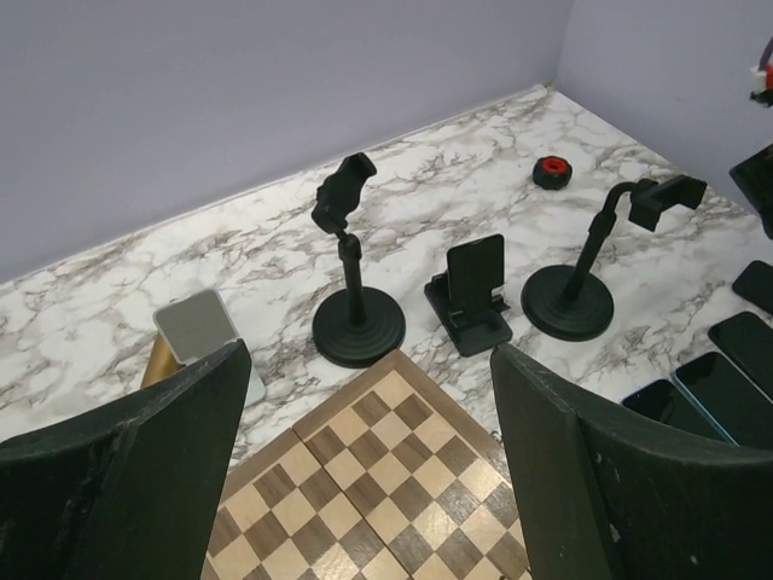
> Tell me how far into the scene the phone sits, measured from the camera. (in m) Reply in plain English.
Measured from the camera, the phone is 0.501 m away.
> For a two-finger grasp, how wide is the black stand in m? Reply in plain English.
Measured across, the black stand comes to 0.087 m.
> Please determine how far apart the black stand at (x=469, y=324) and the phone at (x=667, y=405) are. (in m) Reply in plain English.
The 3D distance between the black stand and the phone comes to 0.228 m.
